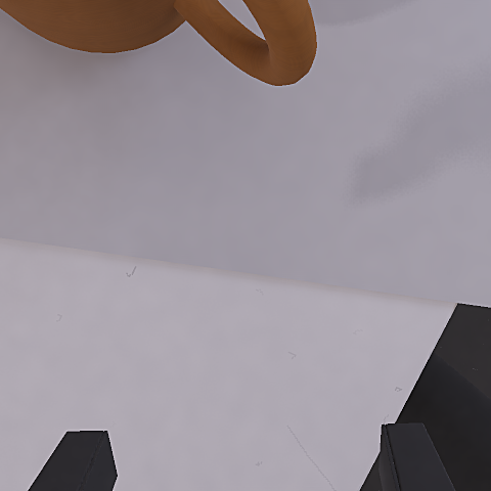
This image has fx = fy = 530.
**Still short of point <344, 179> after the jaws advance 6 in straight ahead? Reply YES or NO.**
NO

**For alignment with point <2, 29>, is a left correction of the hand required? Reply YES or NO.**
YES

**Give me the in-plane correction for aiming the gripper at point <218, 58>. Answer in inches.**
Left: 0.6 in, then up: 2.4 in

**Is point <344, 179> to your left, gripper-wise? Reply YES or NO.**
NO

**gripper pushed 3.1 in where it points... still short of point <2, 29>? Reply YES or NO.**
YES

